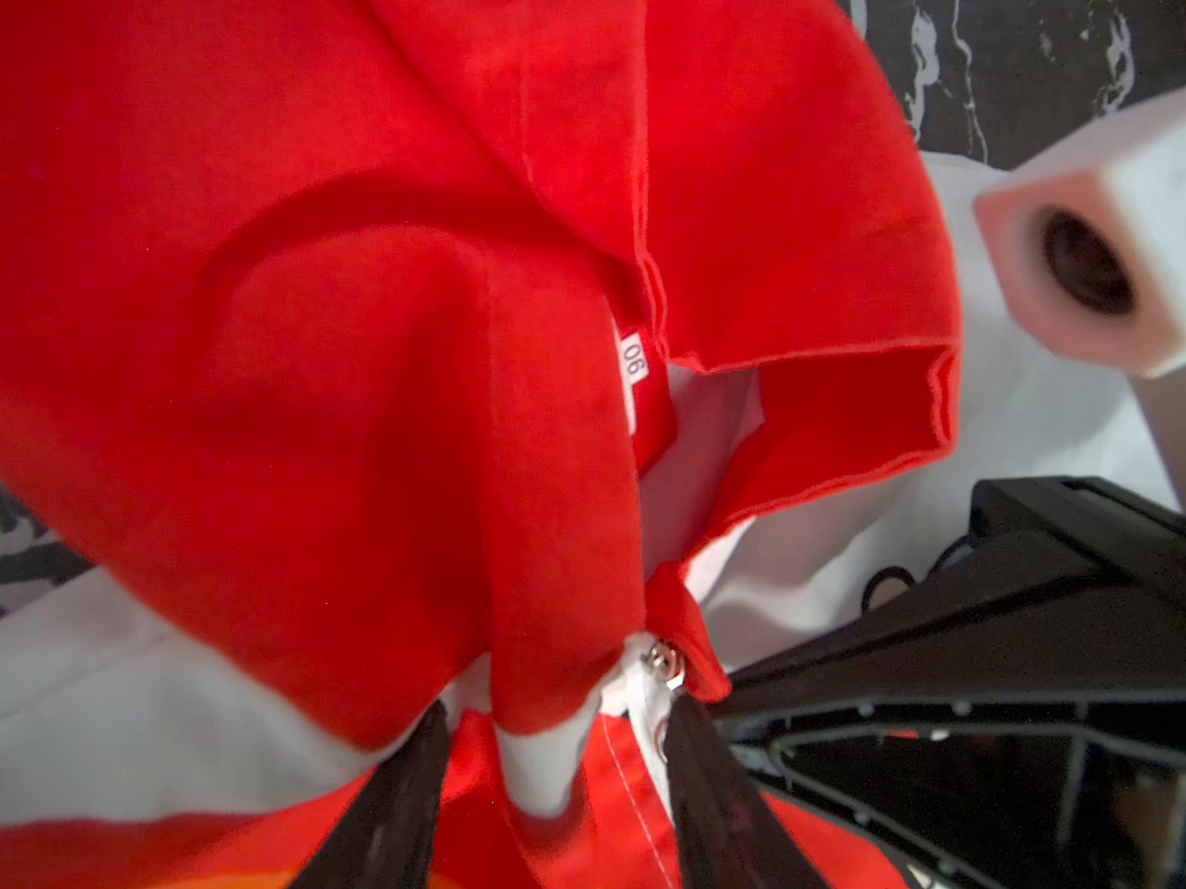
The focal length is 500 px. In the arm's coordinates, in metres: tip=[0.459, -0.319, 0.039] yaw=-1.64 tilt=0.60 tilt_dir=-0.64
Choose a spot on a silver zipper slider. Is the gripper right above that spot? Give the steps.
Silver zipper slider: pixel (665, 662)
Going straight down, the gripper lands at: (567, 725)
Error right in the image ≈ 0.016 m
Error up in the image ≈ 0.012 m
Image right, in the arm's axes = (cos(yaw), sin(yaw)) = (cos(-1.64), sin(-1.64)) = (-0.069, -0.998)
Image up, in the arm's axes = (-sin(yaw), cos(yaw)) = (0.998, -0.069)
Move = error right · image right + error up · image up = 0.016 · (-0.069, -0.998) + 0.012 · (0.998, -0.069) = (0.011, -0.017) m
Goal = tip + move = (0.459, -0.319) + (0.011, -0.017) = (0.470, -0.336) m
Length of the move = √(0.011² + (-0.017)²) = 0.02025 m
Lined up (within 0.02 m)? 0.02025 ≥ 0.02, so no
